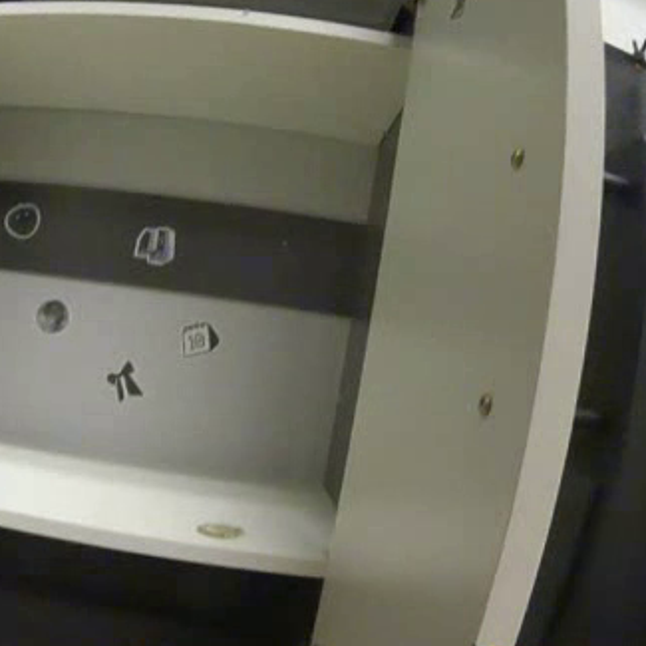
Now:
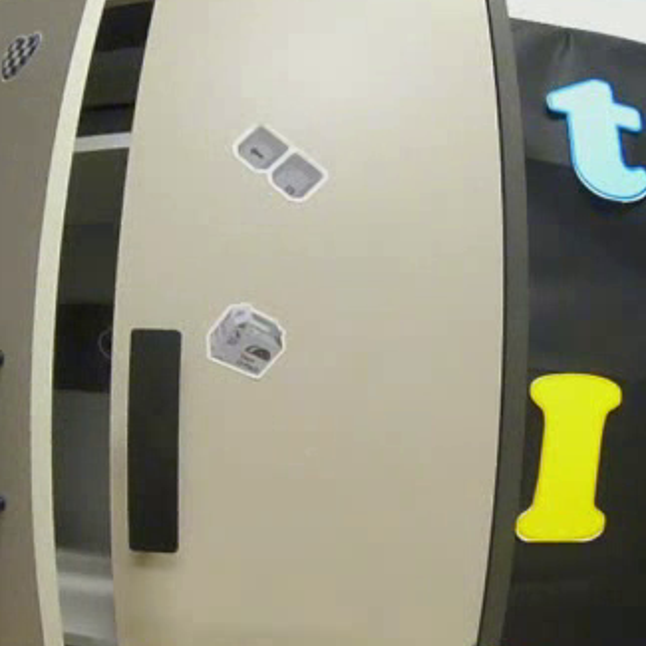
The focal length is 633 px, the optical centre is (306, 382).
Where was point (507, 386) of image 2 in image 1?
moved
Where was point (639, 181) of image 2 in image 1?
hidden
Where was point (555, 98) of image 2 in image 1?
hidden
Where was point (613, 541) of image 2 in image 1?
hidden
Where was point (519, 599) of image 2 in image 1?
hidden
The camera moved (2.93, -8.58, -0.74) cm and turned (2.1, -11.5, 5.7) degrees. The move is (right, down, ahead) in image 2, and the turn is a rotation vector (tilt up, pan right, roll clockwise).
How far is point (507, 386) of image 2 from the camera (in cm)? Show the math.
Same point in image 1: it moved, so can't triangulate
Estimated depth: about 36.2 cm
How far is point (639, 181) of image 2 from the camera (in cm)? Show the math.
Same point in image 1: hidden, so can't triangulate
Estimated depth: about 97.8 cm
